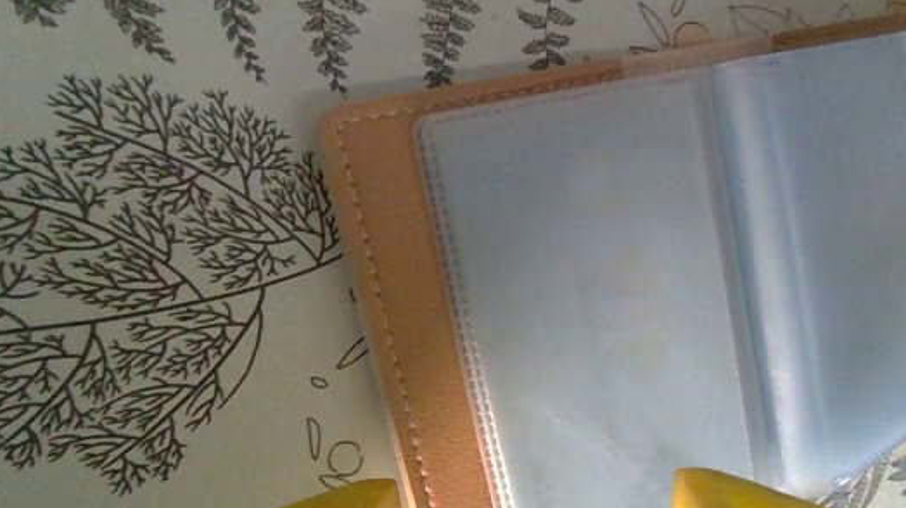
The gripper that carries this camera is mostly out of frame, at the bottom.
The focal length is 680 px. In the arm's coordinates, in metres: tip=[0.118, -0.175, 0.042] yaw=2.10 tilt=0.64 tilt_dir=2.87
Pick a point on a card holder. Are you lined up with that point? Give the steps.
Card holder: pixel (554, 363)
Going straight down, the gripper lands at: (468, 458)
Error right in the picture ≈ 0.016 m
Error up in the picture ≈ 0.015 m
Picture right, in the arm's axes = (cos(yaw), sin(yaw)) = (cos(2.10), sin(2.10)) = (-0.505, 0.863)
Picture up, in the arm's axes = (-sin(yaw), cos(yaw)) = (-0.863, -0.505)
Move = error right · picture right + error up · picture up = 0.016 · (-0.505, 0.863) + 0.015 · (-0.863, -0.505) = (-0.021, 0.006) m
Target = tip + move = (0.118, -0.175) + (-0.021, 0.006) = (0.097, -0.169) m
Distance to move = √((-0.021)² + 0.006²) = 0.022 m
Lined up (within 0.02 m)? 0.022 ≥ 0.02, so no
